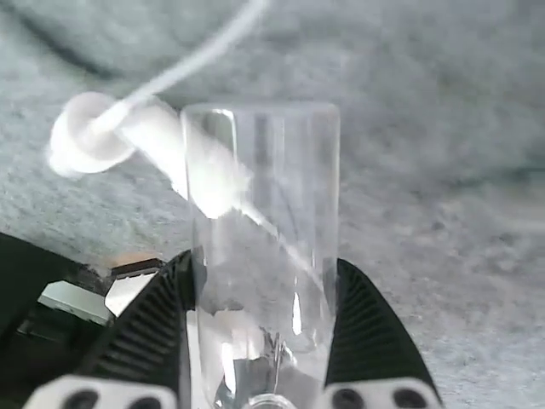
1. What's the range from the camera to the point at <230, 57> (mm)? Answer in a sentence.
Measured from the camera, the point at <230, 57> is 116 millimeters away.
2. At what distance from the camera does the point at <67, 74> appear (mm)? Answer in a sentence.
The point at <67, 74> has a depth from the camera of 136 millimeters.
3. Nearer to camera: the point at <166, 39>, or the point at <525, 354>? Answer in a sentence.
Between the point at <525, 354> and the point at <166, 39>, the nearer to the camera turns out to be the point at <166, 39>.
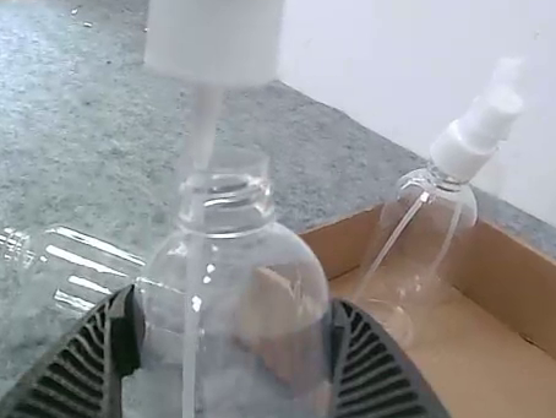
4. What's the range from the camera to the point at <420, 282> (mm)? Answer in a sentence.
Measured from the camera, the point at <420, 282> is 331 millimeters away.
5. At what distance from the camera does the point at <334, 278> appear (mm)? Answer in a sentence.
The point at <334, 278> has a depth from the camera of 346 millimeters.
6. Nearer to camera: the point at <113, 336>, or the point at <465, 204>? Answer in a sentence.
Between the point at <465, 204> and the point at <113, 336>, the nearer to the camera turns out to be the point at <113, 336>.
